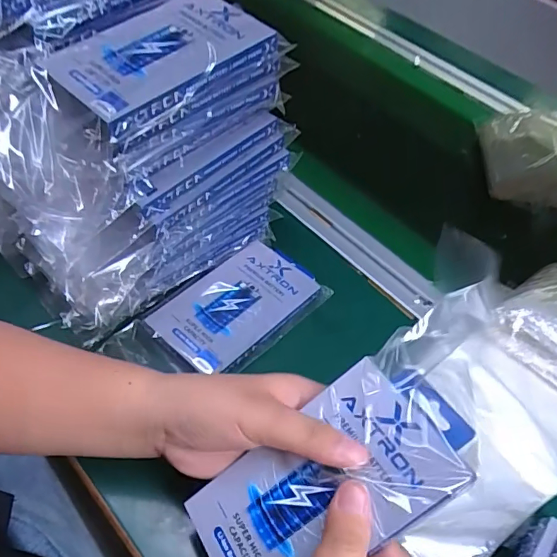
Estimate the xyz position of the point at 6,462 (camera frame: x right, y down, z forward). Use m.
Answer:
(-0.272, 0.182, 0.422)

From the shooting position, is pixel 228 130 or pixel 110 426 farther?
pixel 228 130

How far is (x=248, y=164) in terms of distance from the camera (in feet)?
1.212

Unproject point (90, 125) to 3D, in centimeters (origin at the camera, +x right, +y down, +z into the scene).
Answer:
(-10.9, -8.5, 27.9)

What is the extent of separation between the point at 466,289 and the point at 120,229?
0.671 feet

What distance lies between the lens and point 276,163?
0.395 meters

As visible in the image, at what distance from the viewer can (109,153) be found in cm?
28.9

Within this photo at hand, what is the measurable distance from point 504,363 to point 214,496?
26.8 centimetres

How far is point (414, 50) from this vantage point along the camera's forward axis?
784 millimetres

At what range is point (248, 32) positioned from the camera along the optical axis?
0.341m

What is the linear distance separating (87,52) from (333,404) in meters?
0.264

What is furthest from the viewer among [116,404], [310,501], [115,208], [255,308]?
[255,308]

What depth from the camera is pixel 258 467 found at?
24.5 centimetres

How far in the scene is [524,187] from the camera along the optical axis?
513mm

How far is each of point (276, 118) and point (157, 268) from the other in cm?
14.5

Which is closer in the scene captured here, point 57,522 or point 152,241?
point 152,241

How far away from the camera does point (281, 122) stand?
0.388 meters

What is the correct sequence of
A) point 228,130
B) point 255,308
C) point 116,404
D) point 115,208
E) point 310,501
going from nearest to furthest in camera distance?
1. point 310,501
2. point 116,404
3. point 115,208
4. point 228,130
5. point 255,308

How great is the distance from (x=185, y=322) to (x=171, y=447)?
0.464 ft

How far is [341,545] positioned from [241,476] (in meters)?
0.071

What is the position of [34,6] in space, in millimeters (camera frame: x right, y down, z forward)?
(-154, -166, 314)

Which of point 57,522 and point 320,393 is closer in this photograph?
point 320,393

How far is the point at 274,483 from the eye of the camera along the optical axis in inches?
9.32
